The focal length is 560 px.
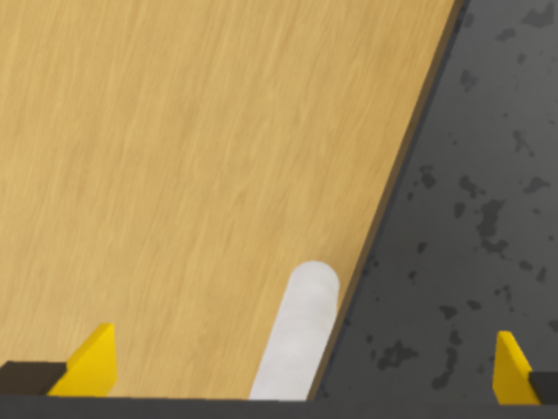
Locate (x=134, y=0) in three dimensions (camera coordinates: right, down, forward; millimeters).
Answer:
(-234, -343, 951)

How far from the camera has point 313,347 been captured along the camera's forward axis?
72.6cm

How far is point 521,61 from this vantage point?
174 mm

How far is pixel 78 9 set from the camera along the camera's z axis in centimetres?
96.8

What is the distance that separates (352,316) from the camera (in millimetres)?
204

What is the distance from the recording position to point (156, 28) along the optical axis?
95.7cm

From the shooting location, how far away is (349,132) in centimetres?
95.2

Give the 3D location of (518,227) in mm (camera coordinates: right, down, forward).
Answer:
(83, 7, 188)

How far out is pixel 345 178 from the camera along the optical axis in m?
0.972

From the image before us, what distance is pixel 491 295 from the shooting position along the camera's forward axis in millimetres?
195

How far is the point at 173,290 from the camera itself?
1069mm
